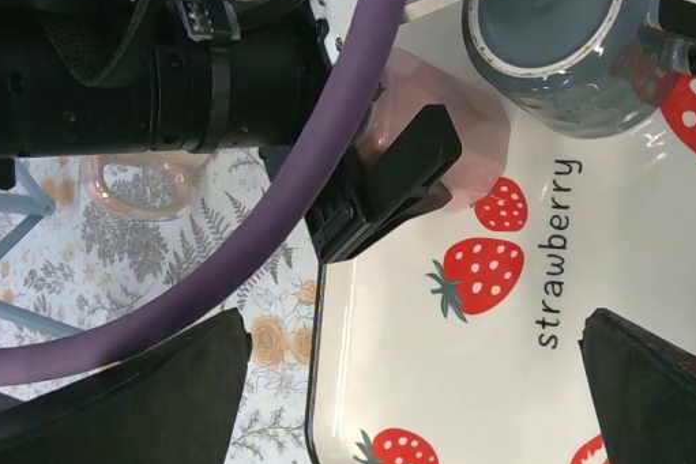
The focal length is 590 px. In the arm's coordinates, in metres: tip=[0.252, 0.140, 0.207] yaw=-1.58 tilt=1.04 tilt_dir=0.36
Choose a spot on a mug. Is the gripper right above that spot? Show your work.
Mug: pixel (586, 42)
Spot straight below the gripper: (616, 298)
Offset right in the image ≈ 0.014 m (as if seen from straight overhead; perspective puts the point's pixel left of the landing spot)
Offset up in the image ≈ 0.107 m
Image right, in the arm's axes = (cos(yaw), sin(yaw)) = (cos(-1.58), sin(-1.58)) = (-0.009, -1.000)
Image up, in the arm's axes = (-sin(yaw), cos(yaw)) = (1.000, -0.009)
Move = offset right × image right + offset up × image up = 0.014 × (-0.009, -1.000) + 0.107 × (1.000, -0.009) = (0.107, -0.015) m
Target = tip + move = (0.252, 0.140) + (0.107, -0.015) = (0.359, 0.125) m
Length of the move = √(0.107² + (-0.015)²) = 0.108 m
Lined up (within 0.02 m)? 0.108 ≥ 0.02, so no
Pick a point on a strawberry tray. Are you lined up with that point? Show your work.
Strawberry tray: pixel (452, 430)
Spot straight below the gripper: (616, 298)
Offset right in the image ≈ -0.100 m
Offset up in the image ≈ -0.083 m
Image right, in the arm's axes = (cos(yaw), sin(yaw)) = (cos(-1.58), sin(-1.58)) = (-0.009, -1.000)
Image up, in the arm's axes = (-sin(yaw), cos(yaw)) = (1.000, -0.009)
Move = offset right × image right + offset up × image up = -0.100 × (-0.009, -1.000) + (-0.083) × (1.000, -0.009) = (-0.082, 0.101) m
Target = tip + move = (0.252, 0.140) + (-0.082, 0.101) = (0.170, 0.241) m
Length of the move = √((-0.082)² + 0.101²) = 0.130 m
Lined up (within 0.02 m)? 0.130 ≥ 0.02, so no
